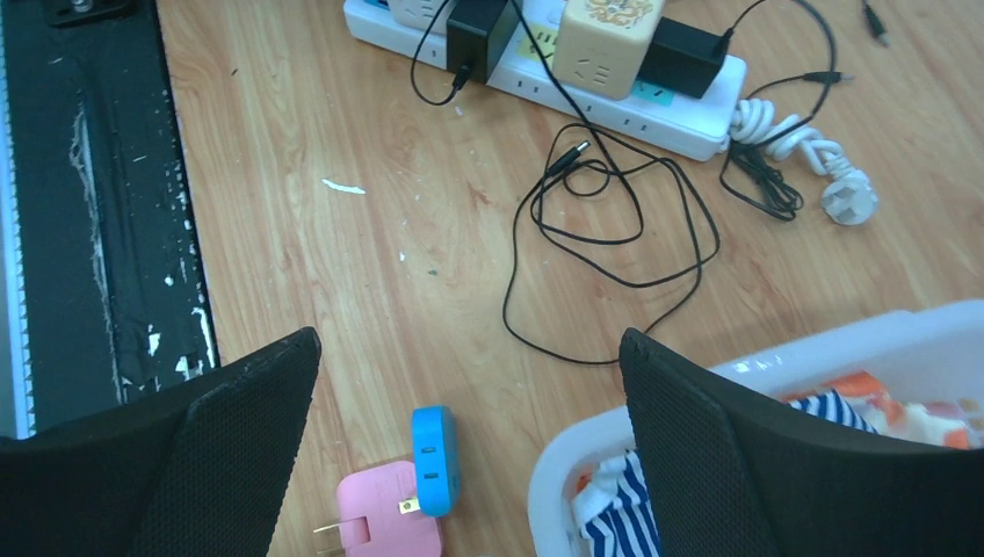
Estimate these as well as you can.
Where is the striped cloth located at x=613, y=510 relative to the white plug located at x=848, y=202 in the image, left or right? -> left
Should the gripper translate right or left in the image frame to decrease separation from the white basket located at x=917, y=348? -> right
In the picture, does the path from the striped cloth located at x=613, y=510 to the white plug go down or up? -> up
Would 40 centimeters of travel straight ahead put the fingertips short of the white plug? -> no
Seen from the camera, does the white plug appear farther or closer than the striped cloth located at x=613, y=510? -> farther
